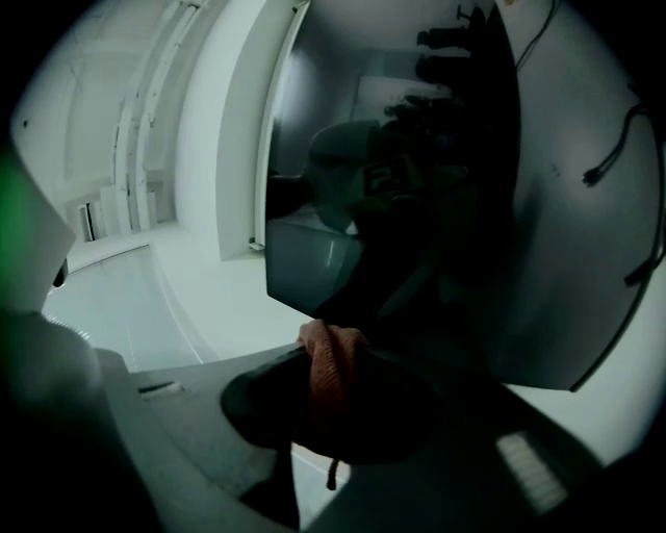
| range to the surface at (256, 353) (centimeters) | 27.2 |
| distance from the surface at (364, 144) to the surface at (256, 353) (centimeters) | 35.8 |
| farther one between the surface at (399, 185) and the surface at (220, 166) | surface at (220, 166) |
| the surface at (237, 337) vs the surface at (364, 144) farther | surface at (237, 337) |
